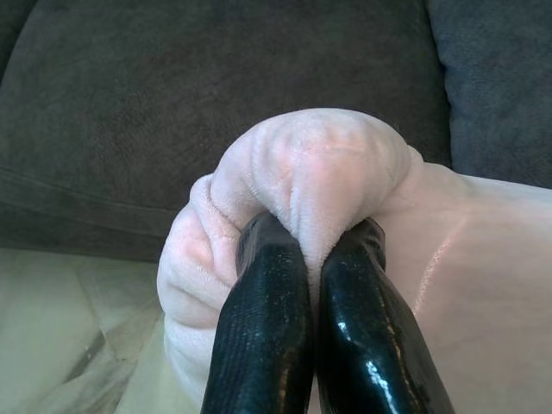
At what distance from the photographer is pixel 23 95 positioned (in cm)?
38.4

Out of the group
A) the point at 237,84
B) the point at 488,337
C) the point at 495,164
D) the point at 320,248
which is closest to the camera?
the point at 320,248

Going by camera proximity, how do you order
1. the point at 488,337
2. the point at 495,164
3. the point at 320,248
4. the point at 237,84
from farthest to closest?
1. the point at 237,84
2. the point at 495,164
3. the point at 488,337
4. the point at 320,248

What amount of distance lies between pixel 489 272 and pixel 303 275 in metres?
0.081

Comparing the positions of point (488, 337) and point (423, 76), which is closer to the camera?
point (488, 337)

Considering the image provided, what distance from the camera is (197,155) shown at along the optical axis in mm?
344

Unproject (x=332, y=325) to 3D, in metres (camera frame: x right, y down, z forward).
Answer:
(0.009, 0.021, 0.060)

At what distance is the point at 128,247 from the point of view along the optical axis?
0.440 m

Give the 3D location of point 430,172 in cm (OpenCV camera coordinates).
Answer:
(5.4, -1.2, 12.4)

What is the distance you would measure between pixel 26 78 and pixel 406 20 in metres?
0.432

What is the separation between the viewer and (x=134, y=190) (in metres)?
0.367

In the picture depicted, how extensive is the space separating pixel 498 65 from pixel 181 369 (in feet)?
1.123

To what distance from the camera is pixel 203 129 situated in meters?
0.343

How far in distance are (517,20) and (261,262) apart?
0.360 metres

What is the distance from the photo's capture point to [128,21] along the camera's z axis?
0.395 metres

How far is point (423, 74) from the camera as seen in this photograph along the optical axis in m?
0.360

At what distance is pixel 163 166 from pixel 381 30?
27.6 cm

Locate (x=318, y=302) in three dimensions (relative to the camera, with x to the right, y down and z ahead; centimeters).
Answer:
(0.8, 1.9, 6.8)

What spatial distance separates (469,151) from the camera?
0.311 meters

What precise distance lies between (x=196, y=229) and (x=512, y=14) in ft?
1.147

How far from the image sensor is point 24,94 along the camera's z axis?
384 mm

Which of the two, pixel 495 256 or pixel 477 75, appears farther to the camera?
pixel 477 75
